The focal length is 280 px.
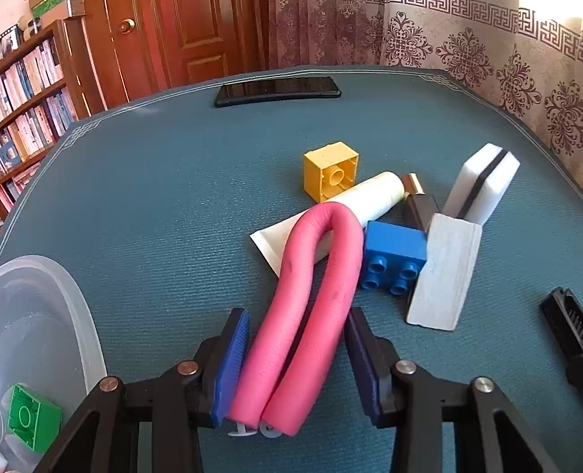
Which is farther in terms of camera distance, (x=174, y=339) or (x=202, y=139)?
(x=202, y=139)

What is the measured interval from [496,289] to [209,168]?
0.778 feet

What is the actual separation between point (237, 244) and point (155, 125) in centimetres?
24.9

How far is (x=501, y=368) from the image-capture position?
0.336ft

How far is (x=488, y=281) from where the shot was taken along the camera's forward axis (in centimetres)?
13.8

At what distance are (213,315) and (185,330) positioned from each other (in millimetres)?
18

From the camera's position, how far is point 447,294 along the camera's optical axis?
12.1 cm

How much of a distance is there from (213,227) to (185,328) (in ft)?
0.24

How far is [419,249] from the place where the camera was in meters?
0.12

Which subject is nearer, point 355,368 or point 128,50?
point 355,368

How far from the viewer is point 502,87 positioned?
32.0 centimetres

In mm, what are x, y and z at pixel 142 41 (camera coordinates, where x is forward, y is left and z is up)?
(804, 626, 823)

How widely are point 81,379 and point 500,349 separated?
23.6cm

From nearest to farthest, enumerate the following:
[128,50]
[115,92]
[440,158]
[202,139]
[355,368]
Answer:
[355,368] → [440,158] → [202,139] → [128,50] → [115,92]

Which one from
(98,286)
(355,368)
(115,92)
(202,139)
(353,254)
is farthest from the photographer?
(115,92)

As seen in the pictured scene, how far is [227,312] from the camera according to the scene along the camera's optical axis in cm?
13.8

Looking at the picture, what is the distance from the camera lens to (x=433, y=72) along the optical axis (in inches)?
17.02

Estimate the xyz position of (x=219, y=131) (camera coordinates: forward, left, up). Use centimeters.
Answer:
(26.9, 7.6, 11.1)

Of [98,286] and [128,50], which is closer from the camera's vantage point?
[98,286]

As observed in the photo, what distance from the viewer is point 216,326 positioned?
0.13m

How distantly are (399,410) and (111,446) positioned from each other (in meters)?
0.08

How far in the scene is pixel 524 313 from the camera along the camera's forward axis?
12.0 cm

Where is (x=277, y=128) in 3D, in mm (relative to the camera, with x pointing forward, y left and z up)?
(265, 14, 110)
